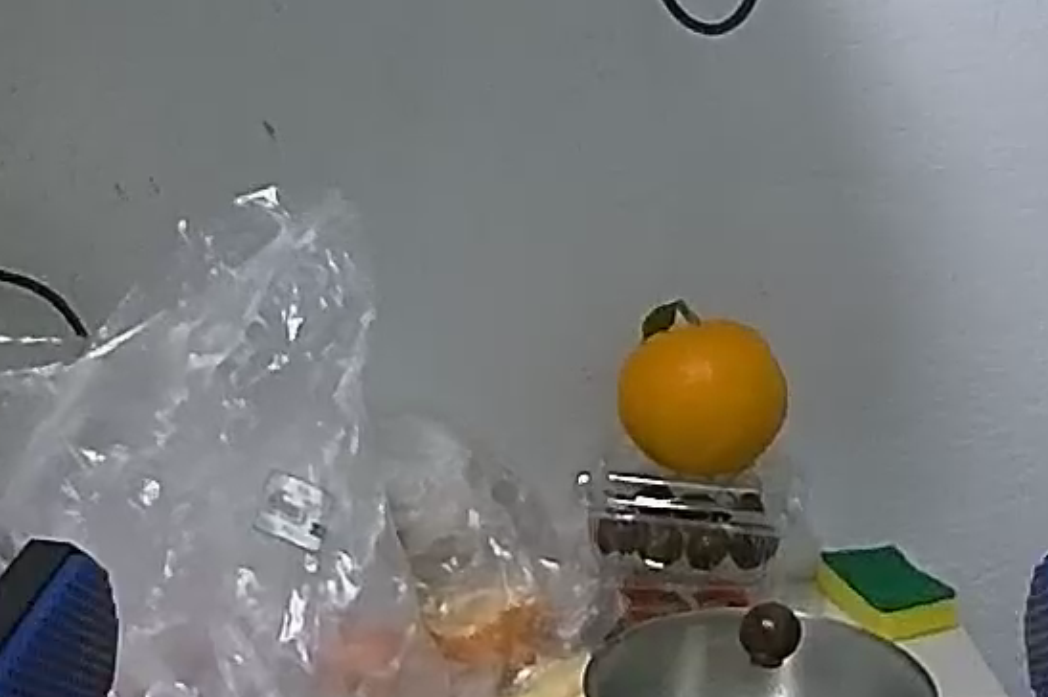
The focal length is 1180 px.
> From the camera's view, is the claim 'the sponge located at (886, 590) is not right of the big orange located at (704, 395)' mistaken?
yes
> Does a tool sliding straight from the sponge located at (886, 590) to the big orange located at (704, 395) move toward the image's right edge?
no
